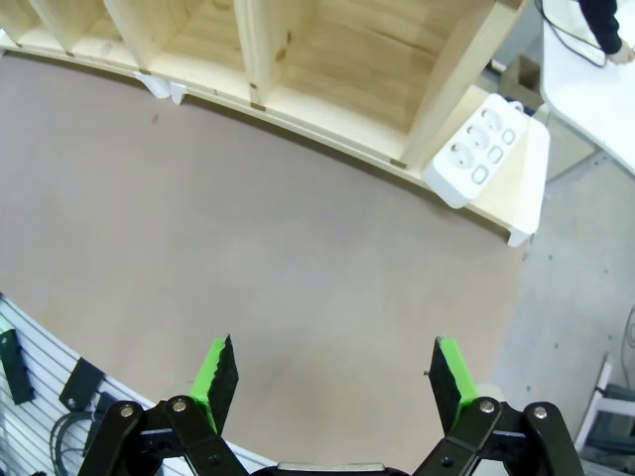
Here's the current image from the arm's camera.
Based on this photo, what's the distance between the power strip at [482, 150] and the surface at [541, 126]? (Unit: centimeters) 17.4 cm.
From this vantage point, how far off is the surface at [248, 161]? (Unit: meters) 0.483 m.
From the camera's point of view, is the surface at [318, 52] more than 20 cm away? Yes.
